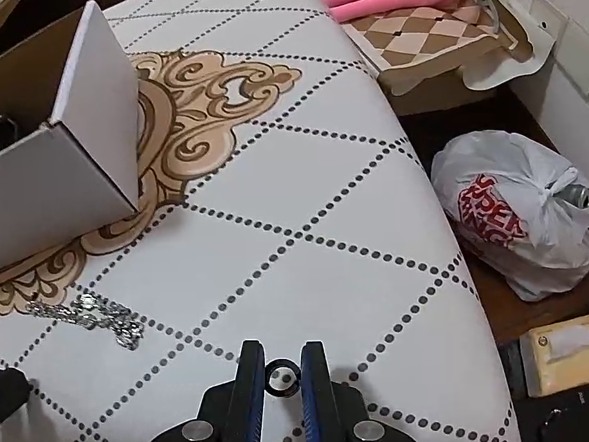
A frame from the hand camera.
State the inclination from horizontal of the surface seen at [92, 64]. 88°
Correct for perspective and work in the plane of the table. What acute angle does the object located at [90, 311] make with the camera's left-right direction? 12°
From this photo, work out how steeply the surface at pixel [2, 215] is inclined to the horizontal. 89°
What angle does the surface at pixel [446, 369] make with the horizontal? 0°
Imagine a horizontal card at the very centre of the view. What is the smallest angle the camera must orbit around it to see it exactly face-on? 31°
